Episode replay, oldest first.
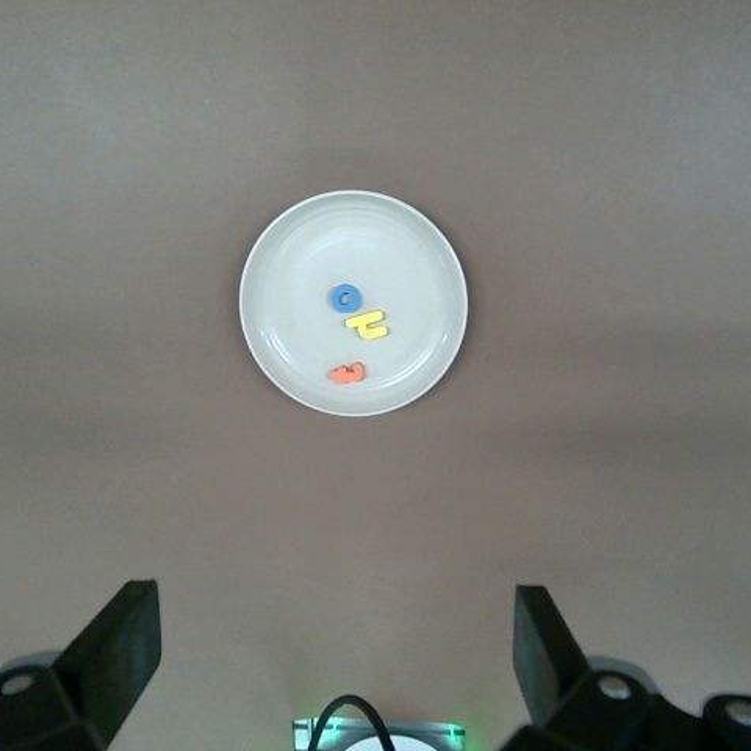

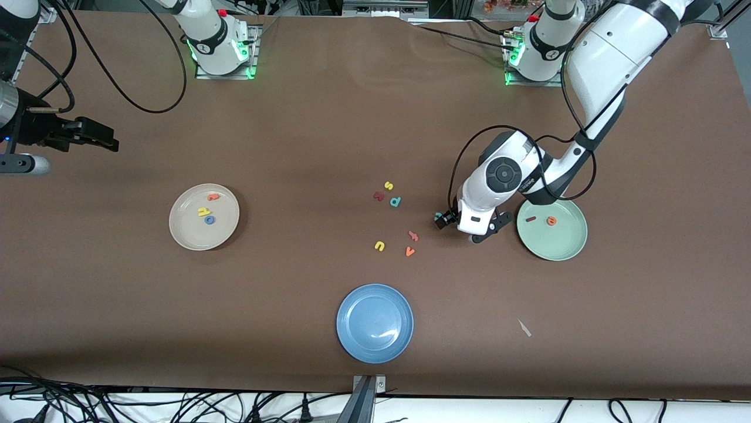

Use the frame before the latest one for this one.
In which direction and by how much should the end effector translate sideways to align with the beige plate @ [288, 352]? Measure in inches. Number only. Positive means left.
+2.8
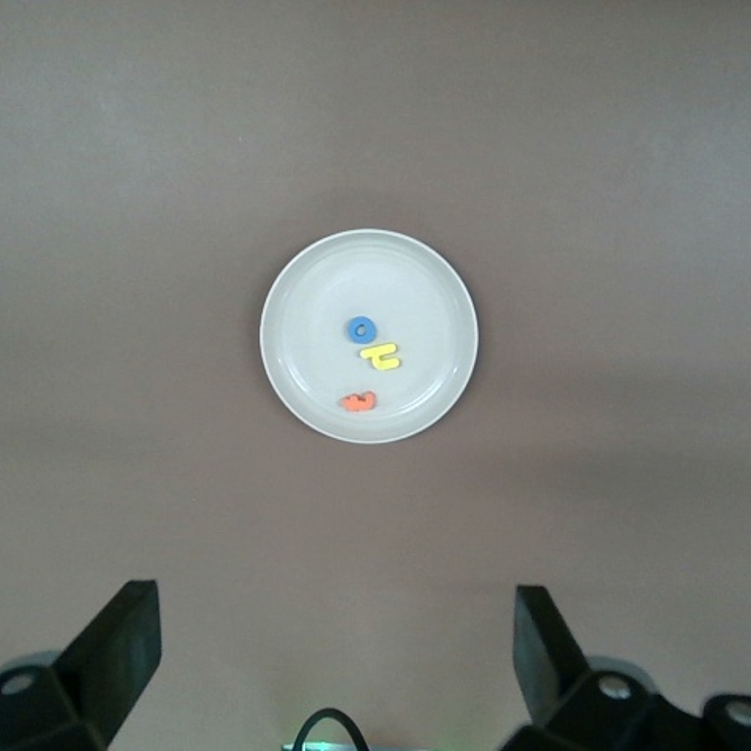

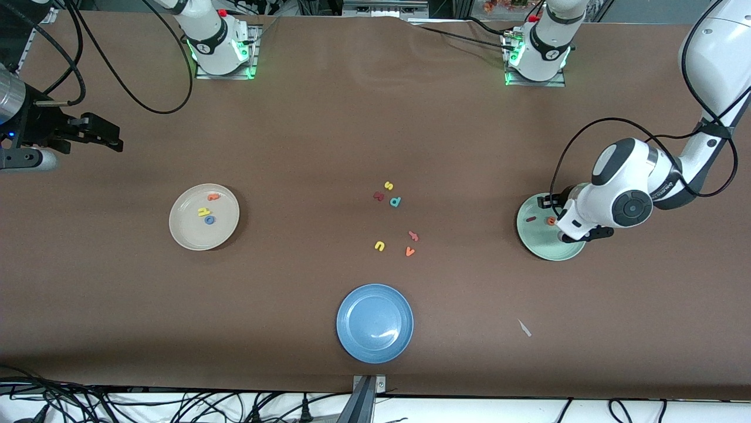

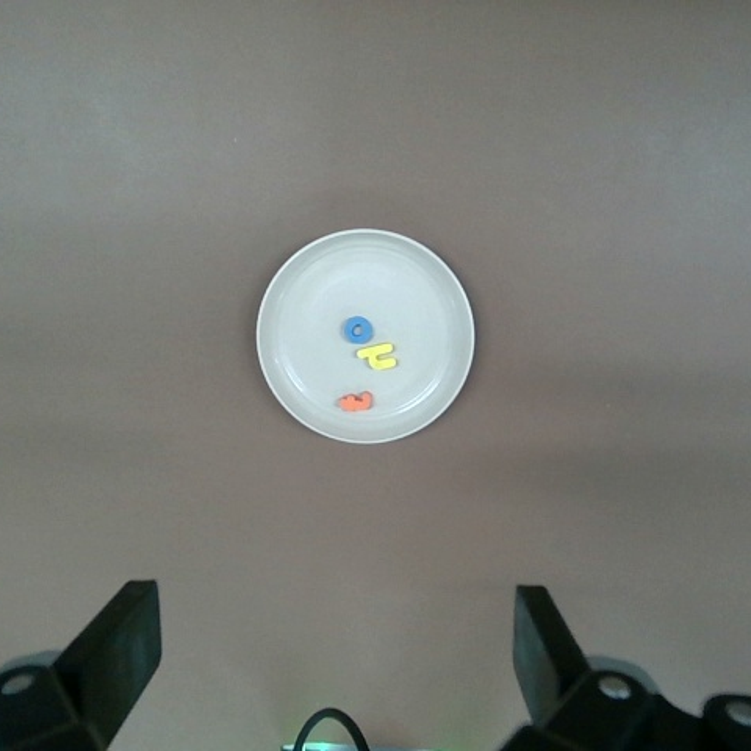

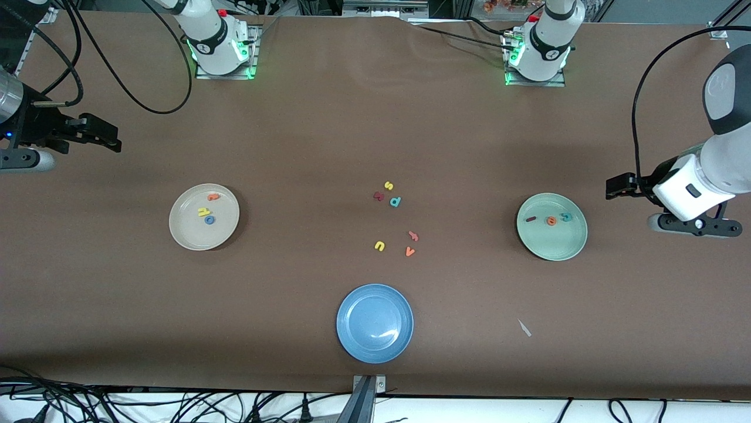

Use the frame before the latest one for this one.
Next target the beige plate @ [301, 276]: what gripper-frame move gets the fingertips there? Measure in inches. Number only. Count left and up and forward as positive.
[+2.4, +4.2, +16.0]
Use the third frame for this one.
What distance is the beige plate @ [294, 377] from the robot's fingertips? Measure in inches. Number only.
16.9
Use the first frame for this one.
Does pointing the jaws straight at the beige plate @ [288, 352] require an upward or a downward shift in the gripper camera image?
up
